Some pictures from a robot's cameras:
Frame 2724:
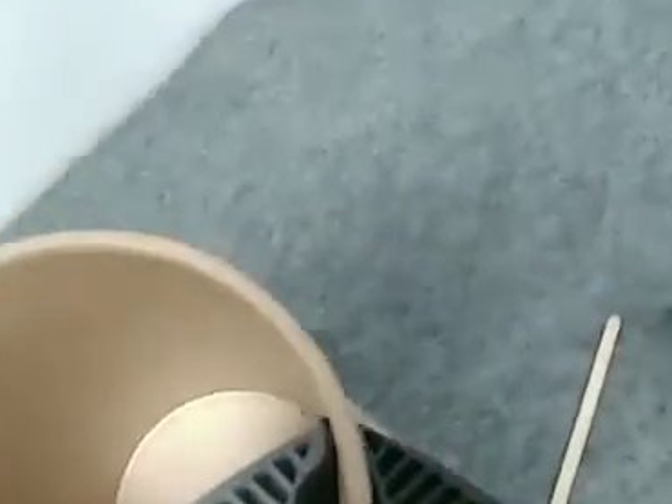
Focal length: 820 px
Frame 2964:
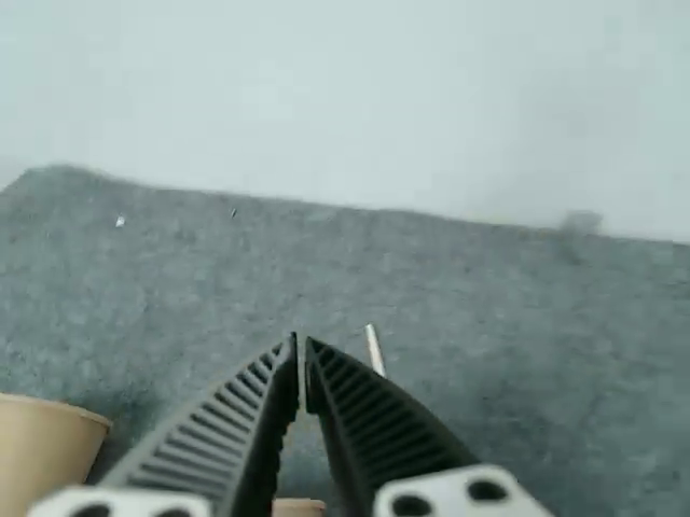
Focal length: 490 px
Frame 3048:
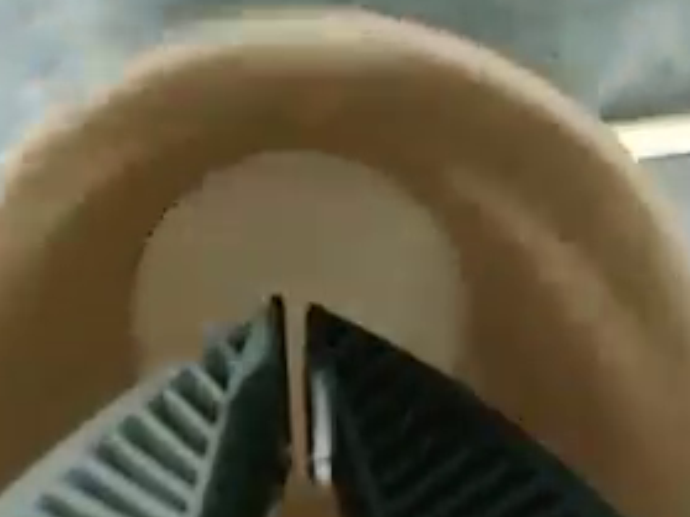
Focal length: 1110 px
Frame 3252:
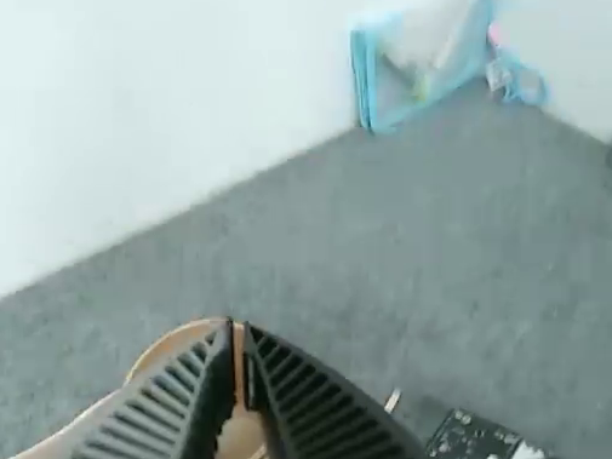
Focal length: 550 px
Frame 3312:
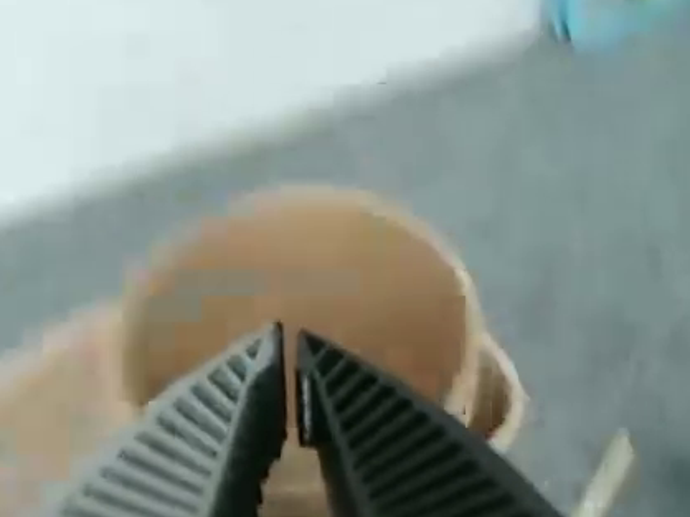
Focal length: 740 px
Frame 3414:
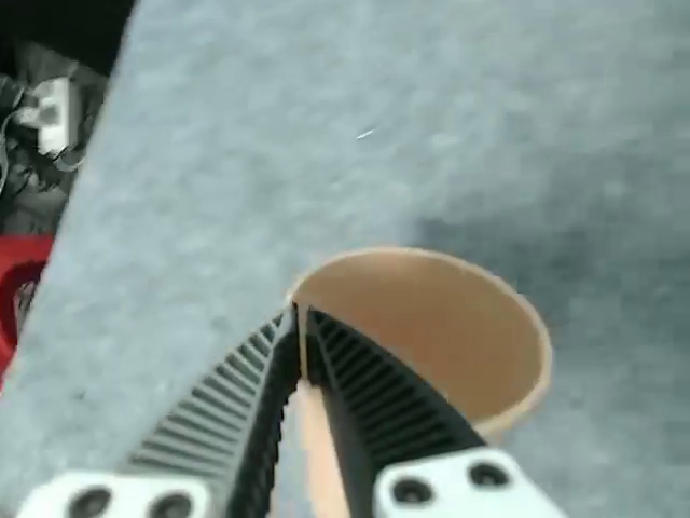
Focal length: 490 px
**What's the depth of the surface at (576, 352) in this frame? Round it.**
18 centimeters

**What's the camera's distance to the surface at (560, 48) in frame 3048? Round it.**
17 centimeters

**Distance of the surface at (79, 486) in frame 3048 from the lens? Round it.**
10 centimeters

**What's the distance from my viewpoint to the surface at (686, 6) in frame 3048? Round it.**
17 centimeters

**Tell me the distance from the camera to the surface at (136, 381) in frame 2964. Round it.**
31 centimeters

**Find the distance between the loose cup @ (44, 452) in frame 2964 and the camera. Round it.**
24 centimeters

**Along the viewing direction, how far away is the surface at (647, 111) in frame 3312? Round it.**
49 centimeters

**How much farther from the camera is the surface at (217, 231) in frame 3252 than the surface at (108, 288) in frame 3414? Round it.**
28 centimeters

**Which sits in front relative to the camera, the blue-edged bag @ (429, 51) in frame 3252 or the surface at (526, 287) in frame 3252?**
the surface at (526, 287) in frame 3252

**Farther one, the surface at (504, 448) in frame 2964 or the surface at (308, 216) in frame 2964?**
the surface at (308, 216) in frame 2964

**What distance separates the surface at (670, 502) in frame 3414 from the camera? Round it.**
17 centimeters

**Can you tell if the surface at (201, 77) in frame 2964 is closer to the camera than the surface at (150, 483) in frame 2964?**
no

